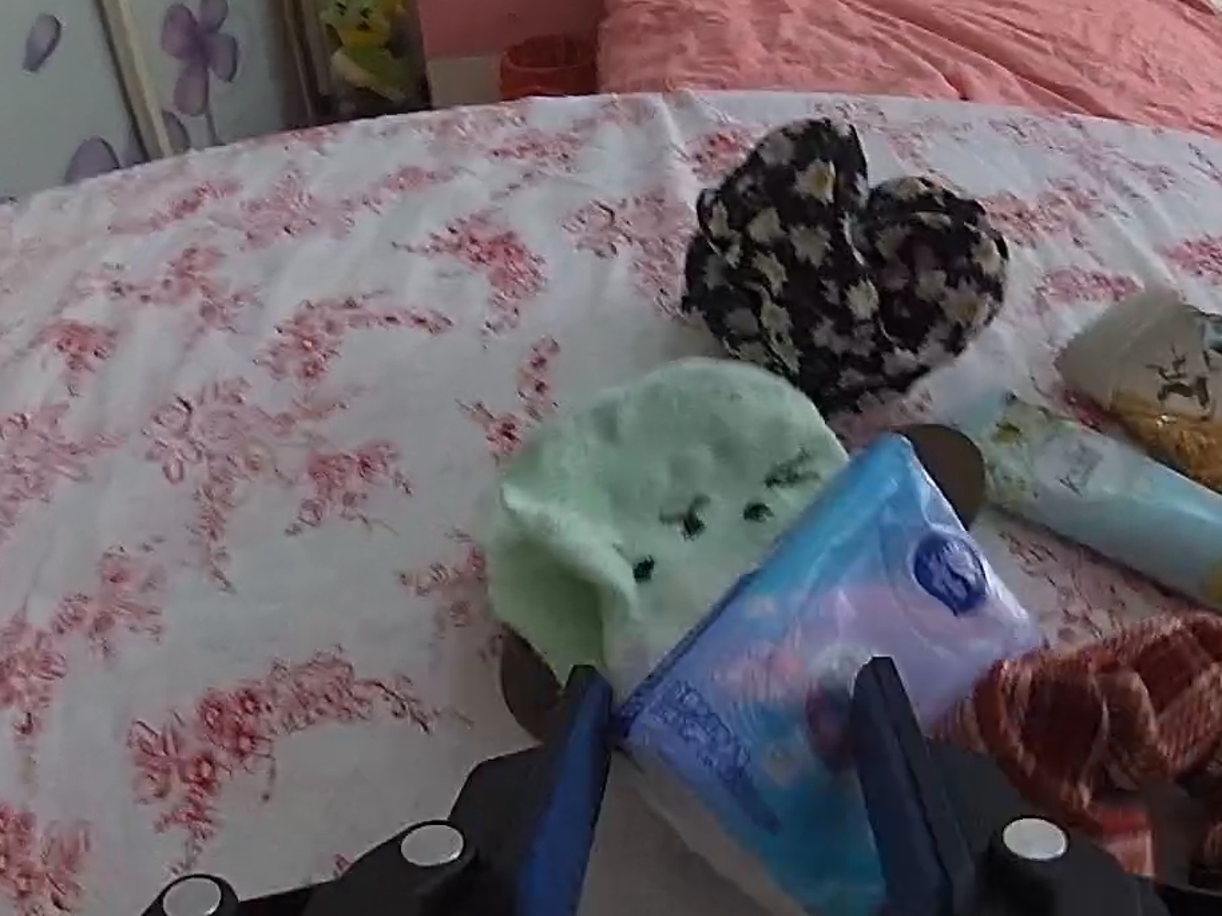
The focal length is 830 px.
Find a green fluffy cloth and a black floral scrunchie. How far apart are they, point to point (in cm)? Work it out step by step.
Green fluffy cloth: pixel (634, 508), depth ~ 14.0 cm
Black floral scrunchie: pixel (848, 268), depth ~ 16.9 cm
Difference in the image plane ~ 6.4 cm
Depth difference = 16.9 - 14.0 = 2.9 cm
Straight-line distance = sqrt(difference in the image plane**2 + depth difference**2) = sqrt(6.4**2 + 2.9**2) = 7.0 cm
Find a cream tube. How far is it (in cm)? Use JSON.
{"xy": [1169, 535], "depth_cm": 16.7}
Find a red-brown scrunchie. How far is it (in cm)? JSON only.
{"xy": [1182, 736], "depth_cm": 11.9}
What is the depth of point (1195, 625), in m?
0.13
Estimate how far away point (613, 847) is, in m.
0.13
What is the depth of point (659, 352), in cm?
22.0
